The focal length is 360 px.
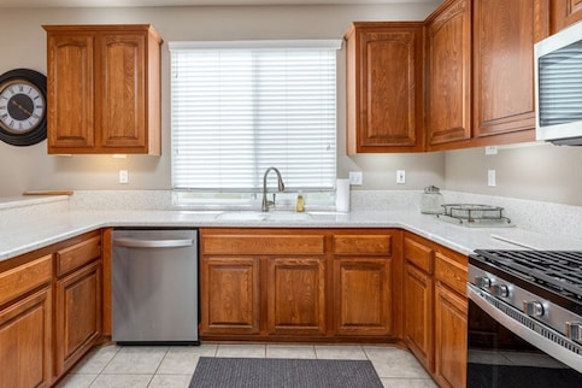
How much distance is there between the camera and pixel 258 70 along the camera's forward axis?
10.1 feet

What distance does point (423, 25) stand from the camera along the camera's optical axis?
9.14ft

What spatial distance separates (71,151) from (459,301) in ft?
9.26

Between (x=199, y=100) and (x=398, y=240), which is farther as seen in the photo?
(x=199, y=100)

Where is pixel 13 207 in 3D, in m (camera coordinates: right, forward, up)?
(-1.86, 2.28, -0.09)

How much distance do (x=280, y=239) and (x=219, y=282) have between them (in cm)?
52

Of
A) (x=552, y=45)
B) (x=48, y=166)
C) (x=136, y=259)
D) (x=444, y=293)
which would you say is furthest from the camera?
(x=48, y=166)

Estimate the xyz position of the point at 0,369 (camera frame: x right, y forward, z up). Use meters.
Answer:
(-1.26, 1.51, -0.76)

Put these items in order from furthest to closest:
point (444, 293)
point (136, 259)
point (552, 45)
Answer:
point (136, 259), point (444, 293), point (552, 45)

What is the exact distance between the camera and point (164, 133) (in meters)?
3.08

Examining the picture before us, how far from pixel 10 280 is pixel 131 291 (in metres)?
0.96

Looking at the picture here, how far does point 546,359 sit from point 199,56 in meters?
2.96

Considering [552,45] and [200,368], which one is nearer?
[552,45]

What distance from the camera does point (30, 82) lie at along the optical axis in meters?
2.96

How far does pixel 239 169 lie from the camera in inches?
123

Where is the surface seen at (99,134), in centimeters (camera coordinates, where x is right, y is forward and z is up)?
(-152, 270, 47)

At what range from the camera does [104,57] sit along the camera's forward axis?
2644 mm

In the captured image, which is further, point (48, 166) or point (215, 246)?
point (48, 166)

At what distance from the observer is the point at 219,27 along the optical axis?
10.0ft

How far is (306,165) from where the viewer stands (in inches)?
125

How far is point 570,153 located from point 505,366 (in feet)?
3.87

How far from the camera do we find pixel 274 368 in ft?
7.67

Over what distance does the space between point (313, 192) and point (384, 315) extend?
44.1 inches
